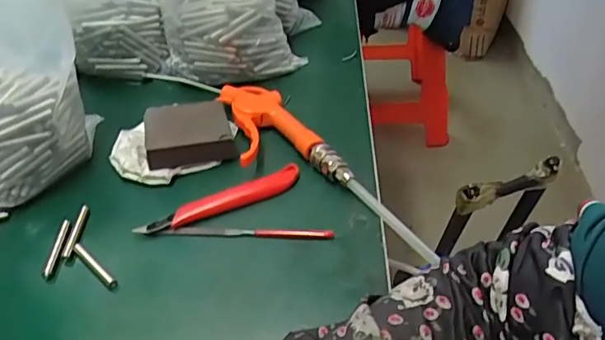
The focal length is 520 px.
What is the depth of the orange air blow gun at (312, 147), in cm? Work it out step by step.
Endpoints: (222, 87), (353, 178)
Physical size ≈ 15.5 cm
Size in pixels = √((353 - 222)² + (178 - 87)²) = 160 px
Distance = focal length · physical size / size in pixels = 520 · 15.5 / 160 = 50.4 cm
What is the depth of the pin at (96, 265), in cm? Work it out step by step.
Endpoints: (74, 245), (115, 288)
Physical size ≈ 4.7 cm
Size in pixels = √((115 - 74)² + (288 - 245)²) = 59 px
Distance = focal length · physical size / size in pixels = 520 · 4.7 / 59 = 41.4 cm
